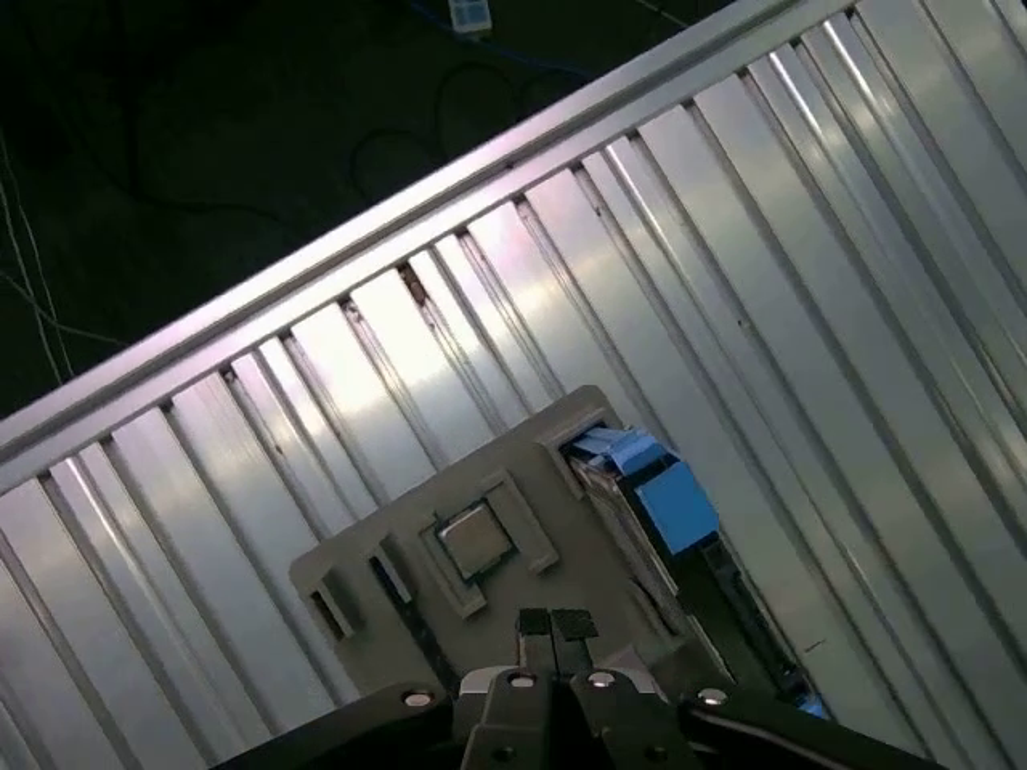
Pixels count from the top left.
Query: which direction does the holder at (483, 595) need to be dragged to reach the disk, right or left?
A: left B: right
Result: B
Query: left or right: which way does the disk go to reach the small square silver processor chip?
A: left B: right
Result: A
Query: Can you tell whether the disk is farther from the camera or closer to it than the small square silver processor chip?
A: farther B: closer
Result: B
